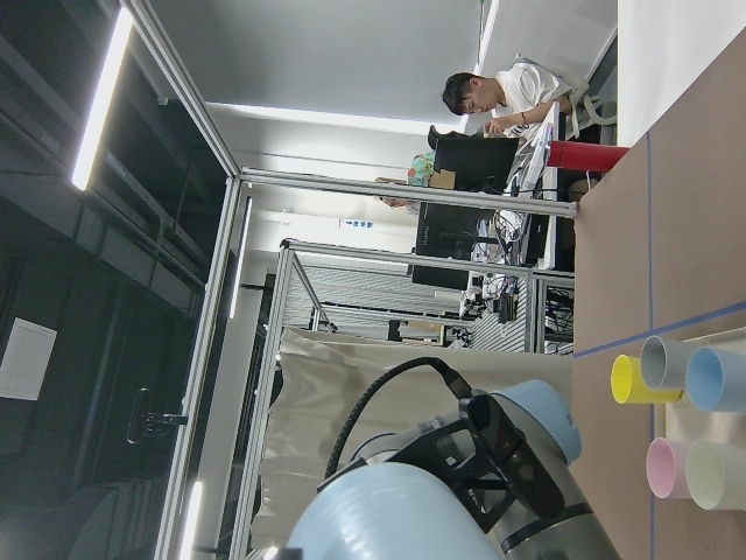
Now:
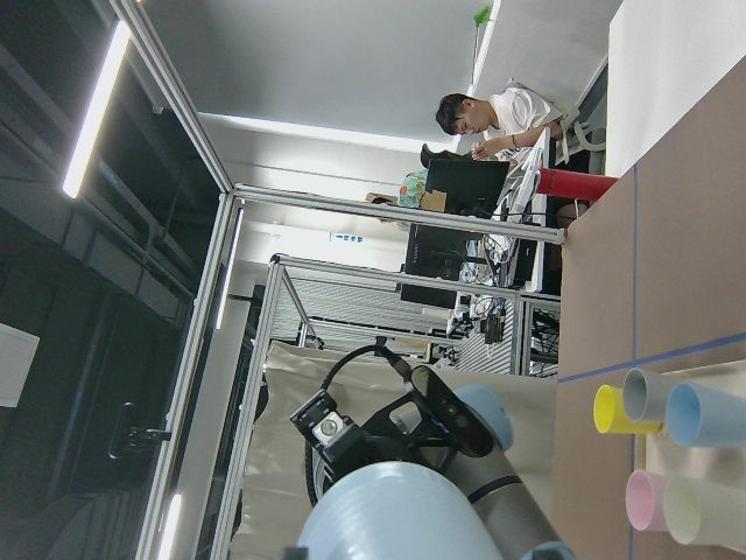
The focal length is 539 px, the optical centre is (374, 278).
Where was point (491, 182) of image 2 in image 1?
[500, 160]
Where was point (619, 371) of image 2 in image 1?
[636, 342]
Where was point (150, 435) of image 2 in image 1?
[167, 420]
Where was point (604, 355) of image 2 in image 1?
[620, 327]
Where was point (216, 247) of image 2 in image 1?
[224, 234]
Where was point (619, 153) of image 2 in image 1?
[630, 123]
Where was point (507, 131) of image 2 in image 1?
[515, 108]
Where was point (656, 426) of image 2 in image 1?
[676, 394]
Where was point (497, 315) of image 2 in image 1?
[510, 294]
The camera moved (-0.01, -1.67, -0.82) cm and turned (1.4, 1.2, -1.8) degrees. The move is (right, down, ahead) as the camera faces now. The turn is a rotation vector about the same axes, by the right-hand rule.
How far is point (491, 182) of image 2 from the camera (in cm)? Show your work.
Match in image 1: (500, 160)
Lens distortion: small
With the camera's turn undone = (500, 160) rotated by (-1.4, -1.2, 1.8) degrees = (491, 178)
Shift in y = 178 − 182 = -4 px, too small to triangulate
Estimated depth ≈ 224.1 cm
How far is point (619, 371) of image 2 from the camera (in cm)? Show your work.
Match in image 1: (636, 342)
Lens distortion: small
With the camera's turn undone = (636, 342) rotated by (-1.4, -1.2, 1.8) degrees = (621, 363)
Shift in y = 363 − 371 = -8 px, too small to triangulate
Estimated depth ≈ 102.6 cm
